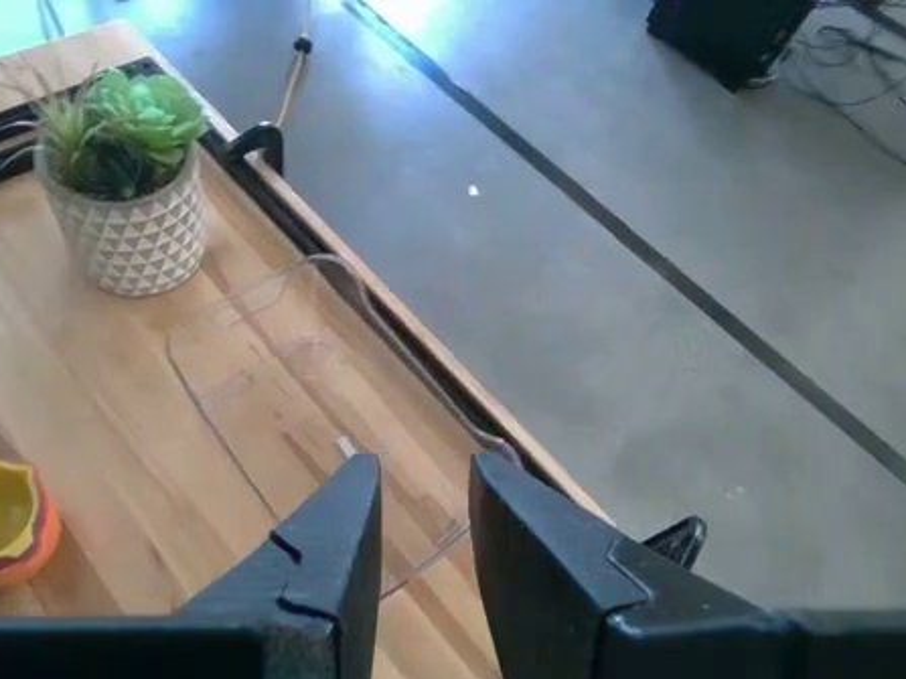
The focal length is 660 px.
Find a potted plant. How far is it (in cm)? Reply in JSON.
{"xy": [120, 128], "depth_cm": 51.0}
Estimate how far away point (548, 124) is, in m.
2.218
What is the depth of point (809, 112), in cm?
246.9
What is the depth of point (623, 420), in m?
1.642
